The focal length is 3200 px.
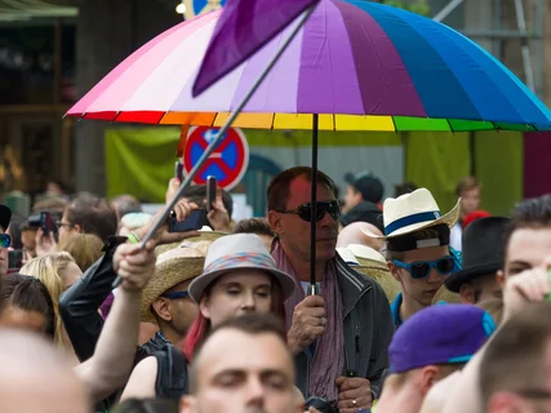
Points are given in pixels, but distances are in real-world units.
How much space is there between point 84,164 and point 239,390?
3376 centimetres

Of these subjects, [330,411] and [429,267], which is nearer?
[330,411]

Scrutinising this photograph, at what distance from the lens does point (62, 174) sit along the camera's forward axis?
156 feet

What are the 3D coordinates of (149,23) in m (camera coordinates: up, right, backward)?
(2.47, -1.71, -43.39)

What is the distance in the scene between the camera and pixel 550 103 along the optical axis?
47.8 meters

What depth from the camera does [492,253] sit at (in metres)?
13.7

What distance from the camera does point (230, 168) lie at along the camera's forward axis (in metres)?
25.6

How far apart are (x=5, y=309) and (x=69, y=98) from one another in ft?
105

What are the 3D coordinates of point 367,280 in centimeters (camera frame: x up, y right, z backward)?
(-34, 43, -1487)

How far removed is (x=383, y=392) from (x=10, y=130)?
38125mm

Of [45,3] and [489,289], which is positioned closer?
[489,289]

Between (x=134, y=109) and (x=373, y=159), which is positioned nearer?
(x=134, y=109)

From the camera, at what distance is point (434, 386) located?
32.0 feet

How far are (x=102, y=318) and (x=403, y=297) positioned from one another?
2587 mm

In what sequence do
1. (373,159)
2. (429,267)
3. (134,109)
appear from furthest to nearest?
(373,159) > (429,267) > (134,109)

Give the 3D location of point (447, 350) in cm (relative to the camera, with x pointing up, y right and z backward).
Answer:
(-46, 55, -1018)

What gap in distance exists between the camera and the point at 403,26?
45.0 feet

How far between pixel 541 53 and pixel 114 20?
24.9 ft

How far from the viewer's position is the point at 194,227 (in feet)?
61.9

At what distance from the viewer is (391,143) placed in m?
38.8

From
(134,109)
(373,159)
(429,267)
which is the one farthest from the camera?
(373,159)

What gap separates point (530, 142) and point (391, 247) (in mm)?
26540

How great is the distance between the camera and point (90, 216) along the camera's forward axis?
21358mm
